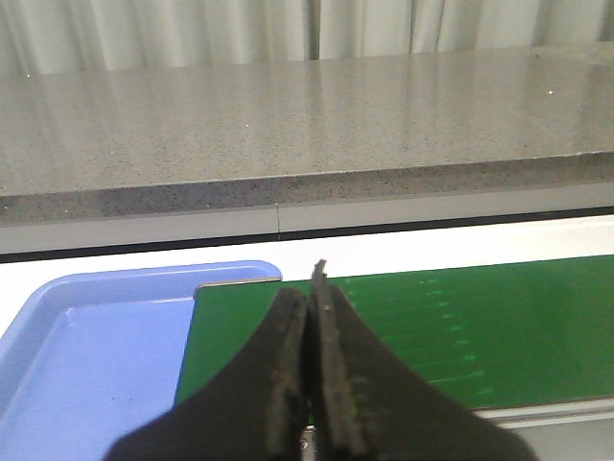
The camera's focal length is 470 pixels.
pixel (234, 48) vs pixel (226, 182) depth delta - 57 cm.
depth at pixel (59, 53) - 108 cm.
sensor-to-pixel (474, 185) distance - 59 cm.
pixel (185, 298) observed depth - 52 cm.
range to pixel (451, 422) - 6 cm.
